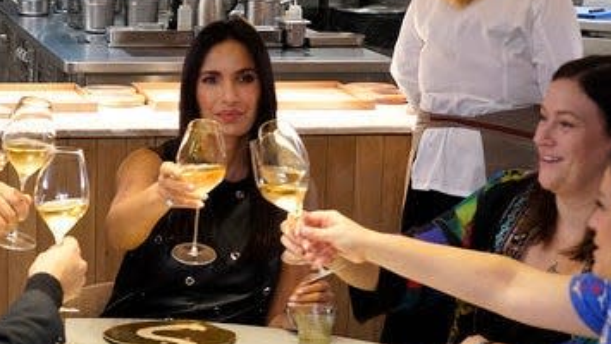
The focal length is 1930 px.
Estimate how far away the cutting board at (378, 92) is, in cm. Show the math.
Endpoints: (344, 90), (401, 92)
Actual span ≈ 17.4 cm
Apparent span = √((401 − 344)² + (92 − 90)²) = 57 px
Distance from the camera = focal length × actual span / apparent span = 1930 × 17.4 / 57 = 589.2 cm
